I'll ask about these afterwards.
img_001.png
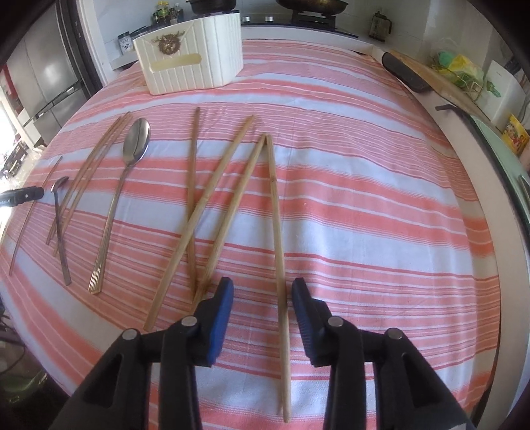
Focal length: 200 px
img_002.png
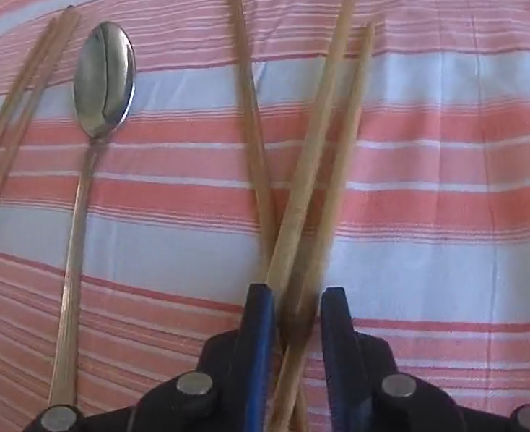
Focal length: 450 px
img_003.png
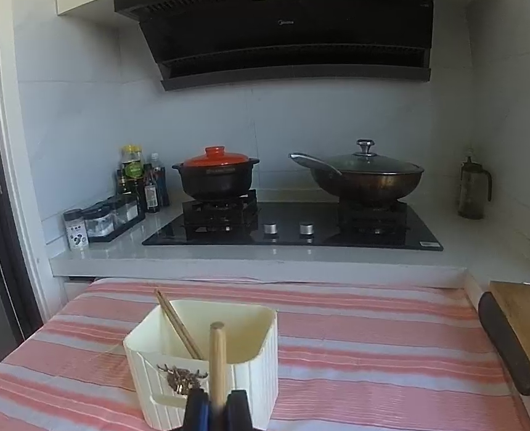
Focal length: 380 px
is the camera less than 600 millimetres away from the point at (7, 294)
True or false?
False
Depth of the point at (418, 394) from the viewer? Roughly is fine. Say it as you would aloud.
Four hundred forty-five millimetres
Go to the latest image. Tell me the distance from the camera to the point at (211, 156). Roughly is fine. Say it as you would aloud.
One thousand sixty-seven millimetres
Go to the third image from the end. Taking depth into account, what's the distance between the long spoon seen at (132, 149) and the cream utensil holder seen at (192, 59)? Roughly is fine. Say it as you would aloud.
One hundred sixty-nine millimetres
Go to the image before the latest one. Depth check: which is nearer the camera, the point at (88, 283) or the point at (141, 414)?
The point at (141, 414)
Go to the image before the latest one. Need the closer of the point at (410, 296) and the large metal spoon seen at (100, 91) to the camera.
The point at (410, 296)
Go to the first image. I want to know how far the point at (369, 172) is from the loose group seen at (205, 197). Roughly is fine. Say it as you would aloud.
One hundred fifty-two millimetres
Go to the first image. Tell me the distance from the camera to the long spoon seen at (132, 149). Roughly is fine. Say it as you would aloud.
One hundred eighty-three millimetres
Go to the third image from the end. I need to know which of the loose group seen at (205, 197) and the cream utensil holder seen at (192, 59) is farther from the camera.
The cream utensil holder
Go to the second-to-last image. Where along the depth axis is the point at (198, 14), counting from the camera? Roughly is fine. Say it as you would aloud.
Two hundred twenty-three millimetres
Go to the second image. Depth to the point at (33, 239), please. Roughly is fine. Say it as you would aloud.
One hundred eighty-eight millimetres
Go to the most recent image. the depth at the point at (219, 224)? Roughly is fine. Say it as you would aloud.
One thousand forty-nine millimetres
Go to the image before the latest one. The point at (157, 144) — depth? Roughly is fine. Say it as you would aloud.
One hundred eighty-seven millimetres
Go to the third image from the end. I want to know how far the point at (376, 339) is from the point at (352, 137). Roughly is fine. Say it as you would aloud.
Two hundred four millimetres
